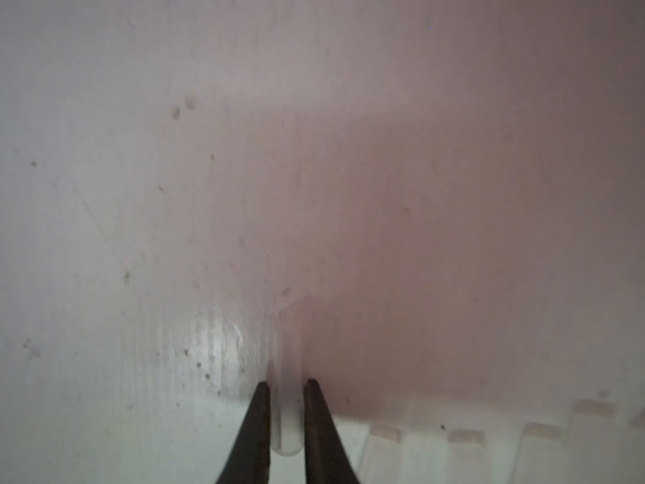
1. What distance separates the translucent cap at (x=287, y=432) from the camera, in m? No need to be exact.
0.10m
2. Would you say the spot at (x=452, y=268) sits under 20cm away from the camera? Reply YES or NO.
YES
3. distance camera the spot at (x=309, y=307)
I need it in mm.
91mm
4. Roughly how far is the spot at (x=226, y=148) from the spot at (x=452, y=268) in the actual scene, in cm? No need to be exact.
8cm
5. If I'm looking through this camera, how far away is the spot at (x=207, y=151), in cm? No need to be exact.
8cm
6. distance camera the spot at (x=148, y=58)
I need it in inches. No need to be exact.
3in
